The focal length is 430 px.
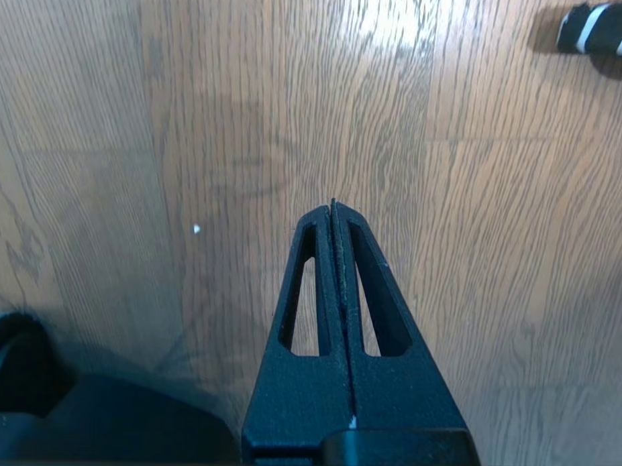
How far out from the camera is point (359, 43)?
368 mm

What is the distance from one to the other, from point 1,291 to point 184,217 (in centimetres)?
23.0

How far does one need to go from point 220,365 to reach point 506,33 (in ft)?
1.462

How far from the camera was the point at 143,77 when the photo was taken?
14.60 inches

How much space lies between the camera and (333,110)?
1.277 ft

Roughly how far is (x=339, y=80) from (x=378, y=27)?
0.172 feet

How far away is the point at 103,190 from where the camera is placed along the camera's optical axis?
411 millimetres

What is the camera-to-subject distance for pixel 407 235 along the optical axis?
0.443 m

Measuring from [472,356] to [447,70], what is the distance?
1.065 ft

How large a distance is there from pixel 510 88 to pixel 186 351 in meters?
0.432

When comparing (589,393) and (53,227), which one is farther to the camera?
(589,393)

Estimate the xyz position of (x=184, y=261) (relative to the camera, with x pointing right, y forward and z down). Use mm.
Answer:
(-133, 446, 30)

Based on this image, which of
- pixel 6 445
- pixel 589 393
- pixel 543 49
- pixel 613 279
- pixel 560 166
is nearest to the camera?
pixel 6 445

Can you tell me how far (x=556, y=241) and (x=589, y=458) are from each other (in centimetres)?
35.7

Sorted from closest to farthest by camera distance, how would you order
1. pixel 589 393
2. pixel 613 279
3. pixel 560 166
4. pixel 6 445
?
pixel 6 445
pixel 560 166
pixel 613 279
pixel 589 393

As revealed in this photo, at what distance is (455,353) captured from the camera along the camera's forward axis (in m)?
0.509

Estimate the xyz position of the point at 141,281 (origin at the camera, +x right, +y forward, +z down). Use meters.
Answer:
(-0.183, 0.454, 0.052)

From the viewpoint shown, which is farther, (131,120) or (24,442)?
(131,120)

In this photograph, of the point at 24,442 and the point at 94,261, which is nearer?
the point at 24,442

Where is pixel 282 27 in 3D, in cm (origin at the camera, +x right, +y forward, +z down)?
(-2.5, 36.0, -17.2)

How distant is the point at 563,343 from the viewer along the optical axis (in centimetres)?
51.2

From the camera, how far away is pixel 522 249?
459 millimetres

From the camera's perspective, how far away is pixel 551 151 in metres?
0.417
